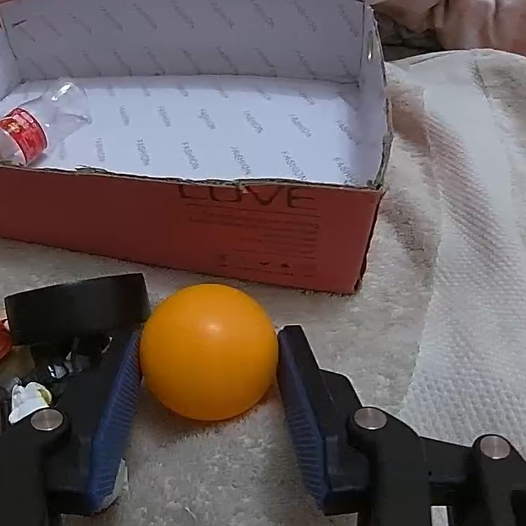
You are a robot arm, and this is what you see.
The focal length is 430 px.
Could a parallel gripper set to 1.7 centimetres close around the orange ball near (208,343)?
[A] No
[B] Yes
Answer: [A] No
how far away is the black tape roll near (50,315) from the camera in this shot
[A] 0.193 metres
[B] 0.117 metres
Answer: [B] 0.117 metres
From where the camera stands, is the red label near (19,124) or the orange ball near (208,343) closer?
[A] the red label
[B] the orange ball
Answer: [B] the orange ball
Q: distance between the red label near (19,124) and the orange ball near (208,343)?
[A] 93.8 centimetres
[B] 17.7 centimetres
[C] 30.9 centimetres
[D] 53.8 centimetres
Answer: [B] 17.7 centimetres
